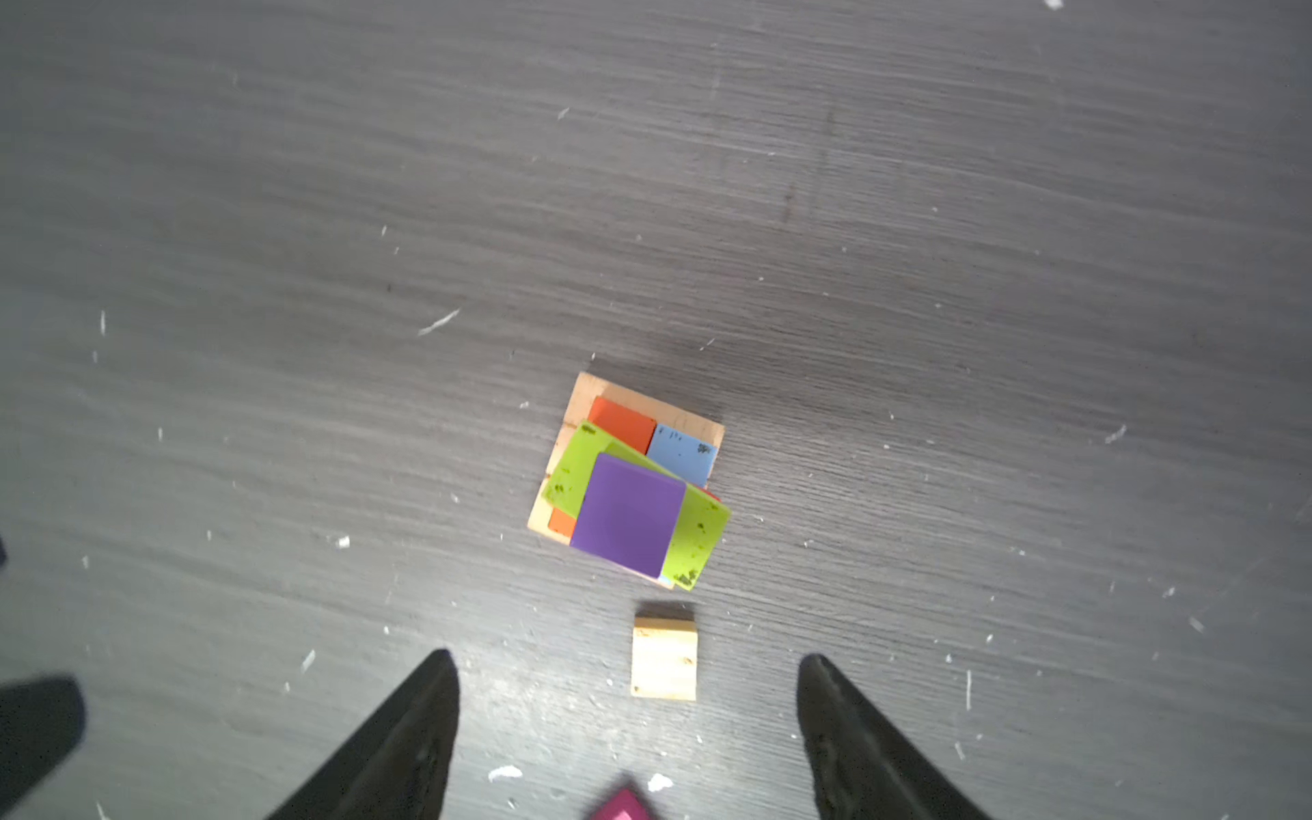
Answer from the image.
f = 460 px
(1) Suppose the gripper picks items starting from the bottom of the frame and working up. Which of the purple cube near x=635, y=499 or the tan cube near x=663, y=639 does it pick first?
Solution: the tan cube
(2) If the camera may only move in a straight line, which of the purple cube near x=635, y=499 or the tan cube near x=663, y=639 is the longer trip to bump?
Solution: the tan cube
